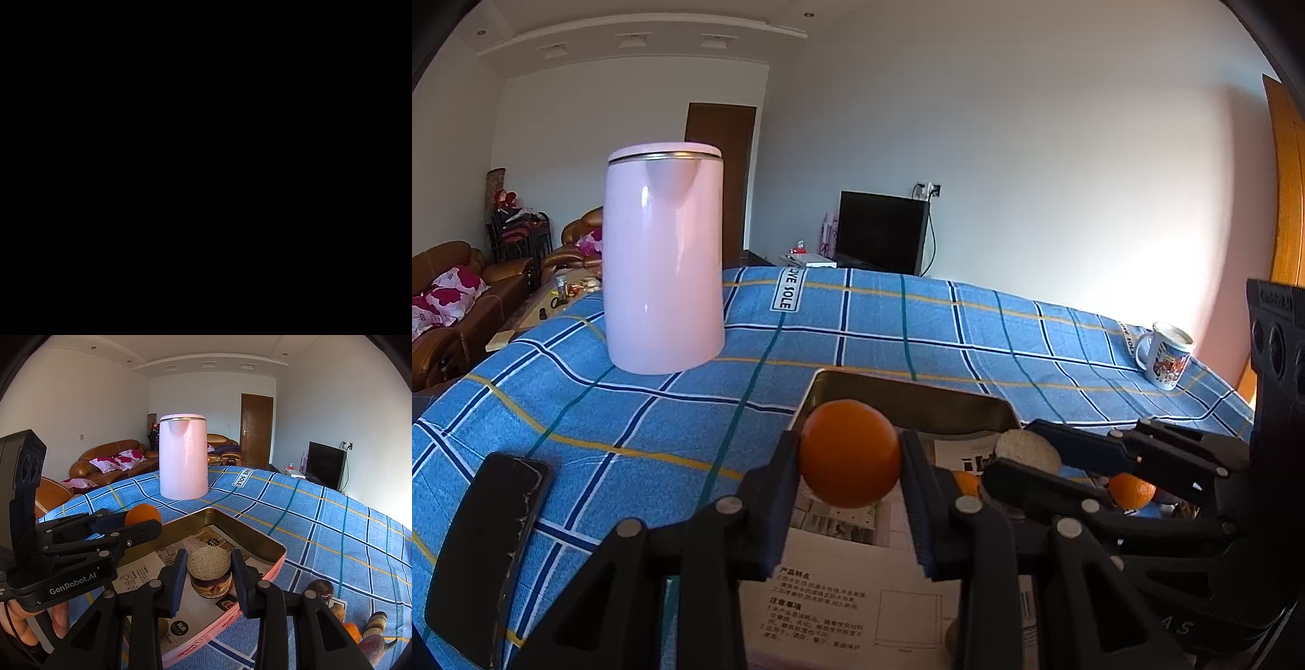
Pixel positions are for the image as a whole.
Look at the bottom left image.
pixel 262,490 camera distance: 0.403 m
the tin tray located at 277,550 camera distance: 0.189 m
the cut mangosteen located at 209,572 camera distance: 0.105 m
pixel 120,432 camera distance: 2.829 m
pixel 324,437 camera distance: 1.473 m
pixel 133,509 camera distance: 0.147 m
